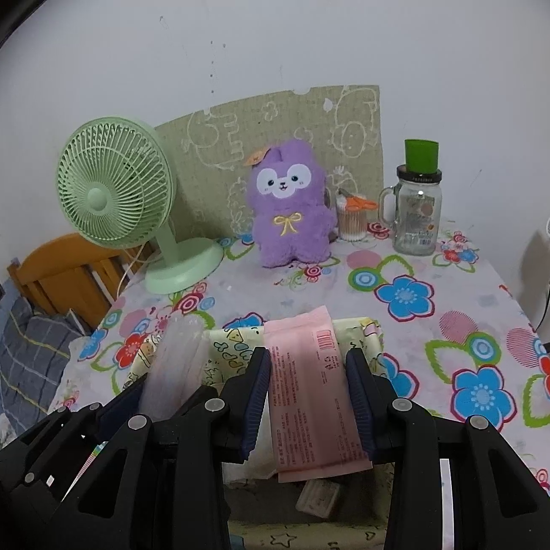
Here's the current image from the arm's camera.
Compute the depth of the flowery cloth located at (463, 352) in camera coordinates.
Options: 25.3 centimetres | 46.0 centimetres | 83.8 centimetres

25.3 centimetres

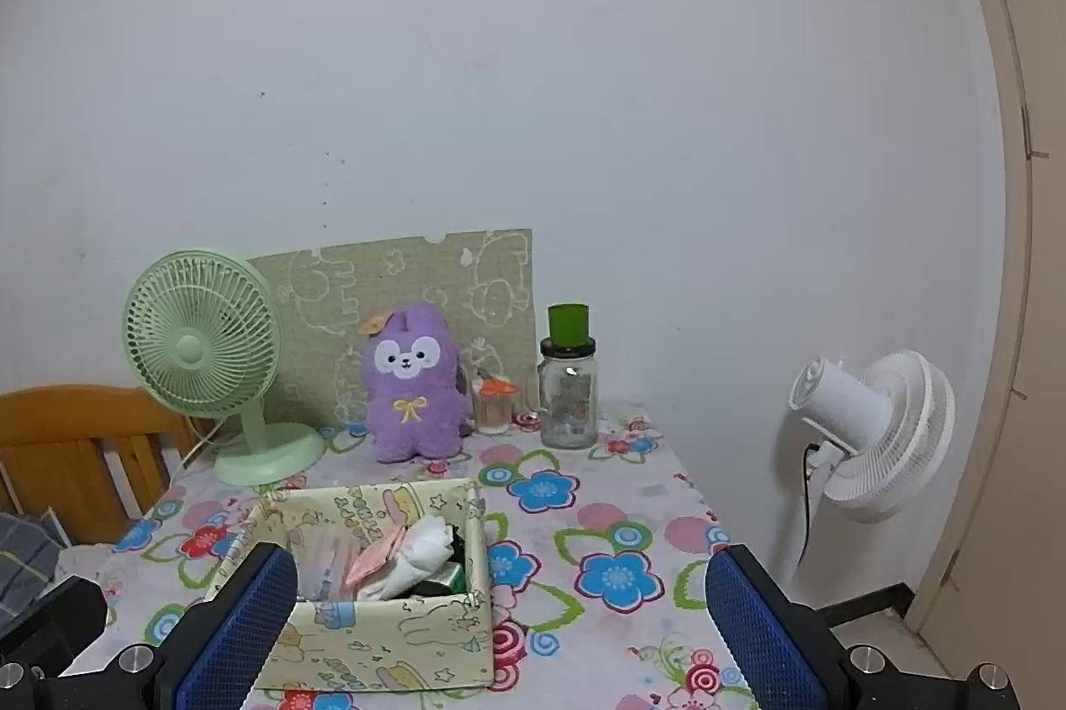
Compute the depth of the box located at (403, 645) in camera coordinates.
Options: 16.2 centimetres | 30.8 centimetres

30.8 centimetres

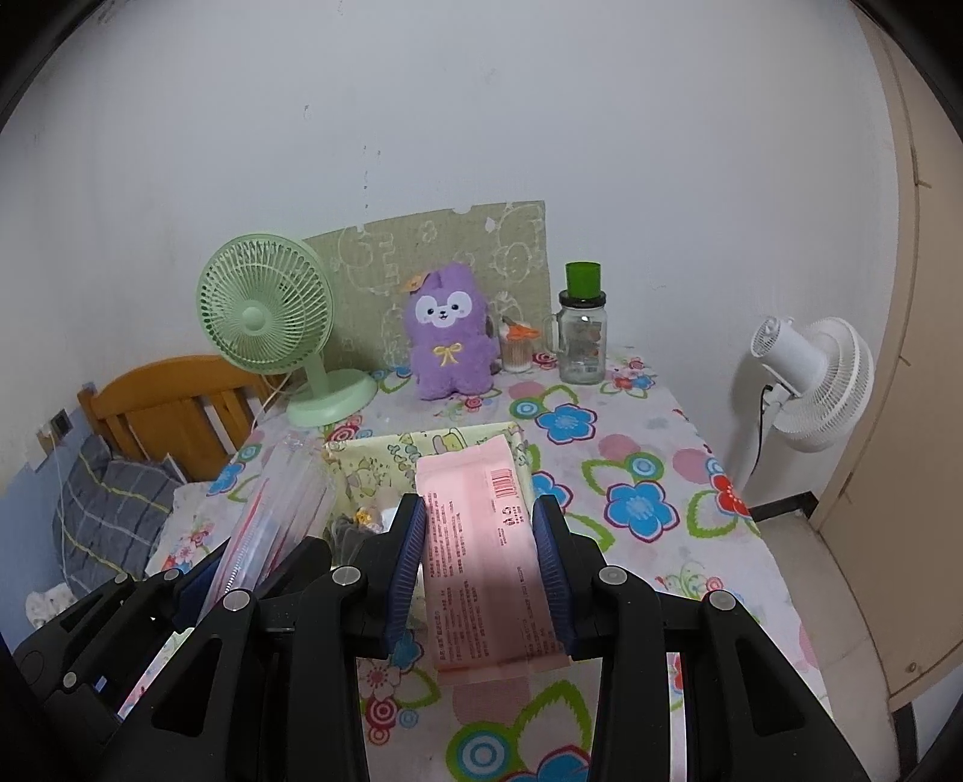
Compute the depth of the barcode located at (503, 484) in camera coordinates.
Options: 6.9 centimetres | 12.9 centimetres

12.9 centimetres

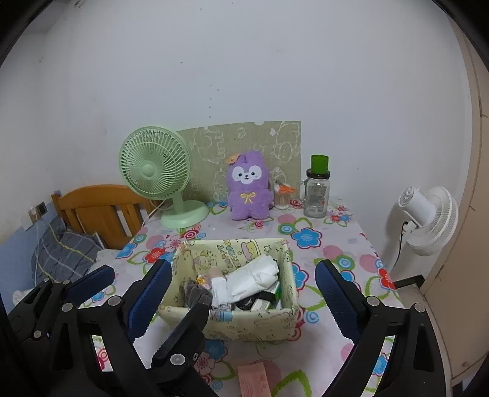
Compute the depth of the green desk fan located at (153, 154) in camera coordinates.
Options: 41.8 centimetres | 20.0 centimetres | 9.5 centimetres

41.8 centimetres

